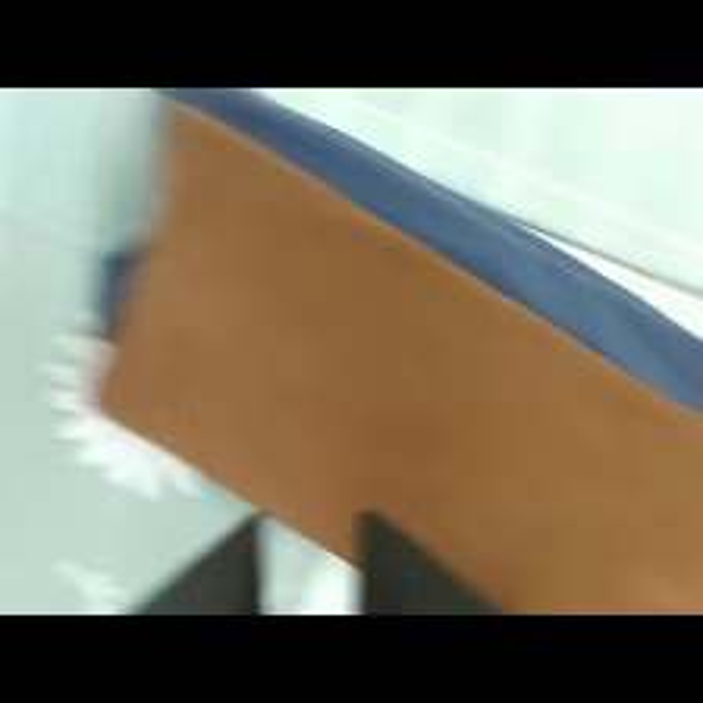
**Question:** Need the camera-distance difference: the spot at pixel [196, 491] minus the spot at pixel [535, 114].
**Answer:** Roughly 0.09 m

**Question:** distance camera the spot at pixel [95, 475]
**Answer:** Roughly 0.49 m

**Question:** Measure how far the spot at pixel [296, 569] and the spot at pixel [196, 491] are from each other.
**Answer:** Roughly 0.09 m

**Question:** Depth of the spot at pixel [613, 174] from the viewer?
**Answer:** Roughly 0.39 m

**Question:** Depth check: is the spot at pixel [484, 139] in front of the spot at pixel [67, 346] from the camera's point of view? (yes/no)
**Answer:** Yes

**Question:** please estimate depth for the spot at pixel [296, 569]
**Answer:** Roughly 0.48 m

